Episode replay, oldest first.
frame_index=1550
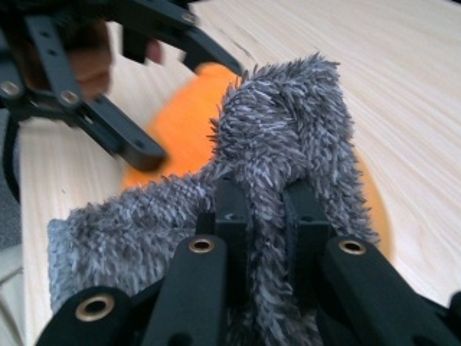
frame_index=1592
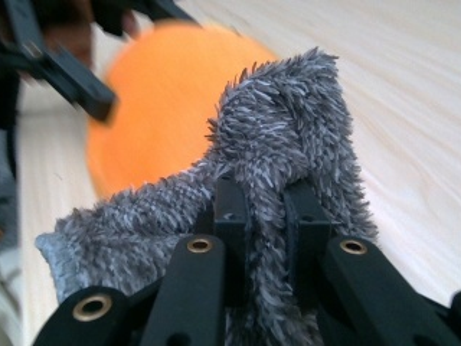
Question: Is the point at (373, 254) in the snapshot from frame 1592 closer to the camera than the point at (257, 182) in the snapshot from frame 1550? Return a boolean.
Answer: True

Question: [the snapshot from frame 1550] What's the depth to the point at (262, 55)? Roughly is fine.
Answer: 381 mm.

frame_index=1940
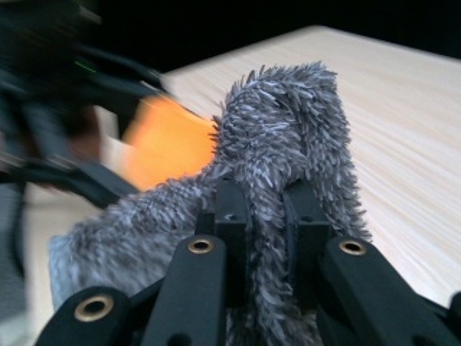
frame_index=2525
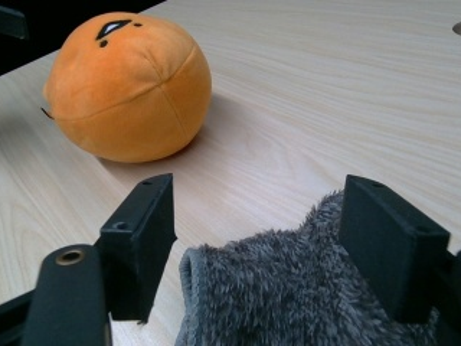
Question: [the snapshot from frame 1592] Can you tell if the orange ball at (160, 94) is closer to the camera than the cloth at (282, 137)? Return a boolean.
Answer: False

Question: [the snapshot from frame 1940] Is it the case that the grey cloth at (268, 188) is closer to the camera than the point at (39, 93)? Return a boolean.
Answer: True

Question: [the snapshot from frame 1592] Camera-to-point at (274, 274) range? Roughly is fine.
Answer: 81 mm.

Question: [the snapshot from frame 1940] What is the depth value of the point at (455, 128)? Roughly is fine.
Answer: 338 mm.

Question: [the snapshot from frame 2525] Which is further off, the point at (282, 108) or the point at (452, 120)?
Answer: The point at (282, 108).

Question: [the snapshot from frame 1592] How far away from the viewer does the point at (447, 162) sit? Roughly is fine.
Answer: 207 mm.

